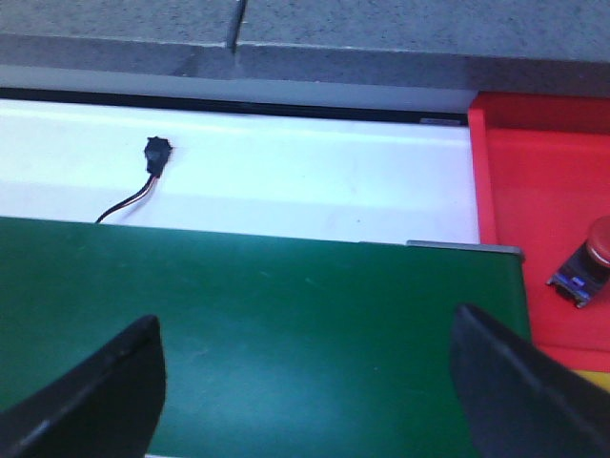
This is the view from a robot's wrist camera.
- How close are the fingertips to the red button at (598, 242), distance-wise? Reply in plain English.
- The gap between the jaw tips and the red button at (598, 242) is about 0.274 m.
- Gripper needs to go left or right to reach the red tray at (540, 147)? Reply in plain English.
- To grasp the red tray at (540, 147), the jaws have to slide right.
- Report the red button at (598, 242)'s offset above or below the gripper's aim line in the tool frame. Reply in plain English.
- The up/down move of the end effector in its own frame that lines it up with the red button at (598, 242) is 0.054 m down.
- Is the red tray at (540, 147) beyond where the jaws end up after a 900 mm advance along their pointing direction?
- No.
